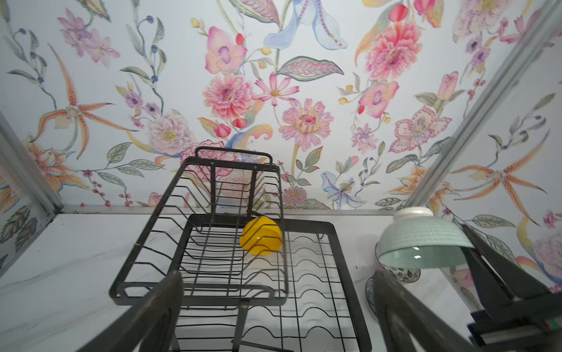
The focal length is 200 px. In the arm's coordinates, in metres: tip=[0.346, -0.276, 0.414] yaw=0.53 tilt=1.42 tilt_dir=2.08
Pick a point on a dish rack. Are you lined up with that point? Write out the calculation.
Dish rack: at (279, 301)
Spot straight below the gripper: below the picture
Error right in the picture ≈ 0.026 m
Error up in the picture ≈ 0.065 m
Picture right, in the arm's axes = (cos(yaw), sin(yaw)) = (cos(0.53), sin(0.53)) = (0.863, 0.506)
Picture up, in the arm's axes = (-sin(yaw), cos(yaw)) = (-0.506, 0.863)
Move = error right × picture right + error up × picture up = 0.026 × (0.863, 0.506) + 0.065 × (-0.506, 0.863) = (-0.010, 0.069) m
Target = tip + move = (0.346, -0.276) + (-0.010, 0.069) = (0.336, -0.207) m
Distance to move = √((-0.010)² + 0.069²) = 0.070 m
Lined up (within 0.02 m)? 0.070 ≥ 0.02, so no
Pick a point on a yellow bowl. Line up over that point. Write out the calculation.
Yellow bowl: at (260, 240)
Spot straight below the gripper: below the picture
Error right in the picture ≈ 0.004 m
Error up in the picture ≈ 0.274 m
Picture right, in the arm's axes = (cos(yaw), sin(yaw)) = (cos(0.53), sin(0.53)) = (0.863, 0.506)
Picture up, in the arm's axes = (-sin(yaw), cos(yaw)) = (-0.506, 0.863)
Move = error right × picture right + error up × picture up = 0.004 × (0.863, 0.506) + 0.274 × (-0.506, 0.863) = (-0.135, 0.238) m
Target = tip + move = (0.346, -0.276) + (-0.135, 0.238) = (0.211, -0.038) m
Distance to move = √((-0.135)² + 0.238²) = 0.274 m
Lined up already (within 0.02 m)? 0.274 ≥ 0.02, so no
